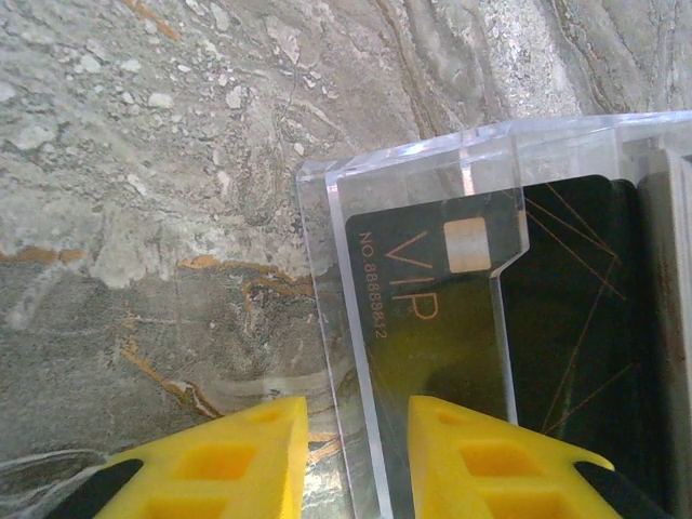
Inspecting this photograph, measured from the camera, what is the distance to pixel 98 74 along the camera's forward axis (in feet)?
0.250

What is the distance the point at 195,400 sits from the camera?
0.086m

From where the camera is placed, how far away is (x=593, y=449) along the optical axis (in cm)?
8.3

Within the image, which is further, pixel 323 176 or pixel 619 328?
pixel 323 176

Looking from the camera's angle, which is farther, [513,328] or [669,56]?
[669,56]

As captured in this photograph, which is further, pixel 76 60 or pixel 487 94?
pixel 487 94

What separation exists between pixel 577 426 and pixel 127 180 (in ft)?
0.325

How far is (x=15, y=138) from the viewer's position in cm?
6.9

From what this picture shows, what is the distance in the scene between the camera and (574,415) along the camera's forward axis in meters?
0.083

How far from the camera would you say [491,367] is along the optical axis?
0.085 metres

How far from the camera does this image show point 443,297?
0.089m

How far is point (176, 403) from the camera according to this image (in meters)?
0.083

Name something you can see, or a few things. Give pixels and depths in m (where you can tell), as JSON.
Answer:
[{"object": "black credit card", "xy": [433, 324], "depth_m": 0.091}, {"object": "card holder", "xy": [433, 162]}]

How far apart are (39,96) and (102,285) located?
3.4cm

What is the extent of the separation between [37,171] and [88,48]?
2.4 centimetres

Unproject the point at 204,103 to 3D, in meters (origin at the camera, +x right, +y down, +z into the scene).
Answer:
(-0.031, -0.033, 0.088)

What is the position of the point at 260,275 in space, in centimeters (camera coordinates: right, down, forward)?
(-2.0, 0.3, 9.5)

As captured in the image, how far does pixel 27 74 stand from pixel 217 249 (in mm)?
43
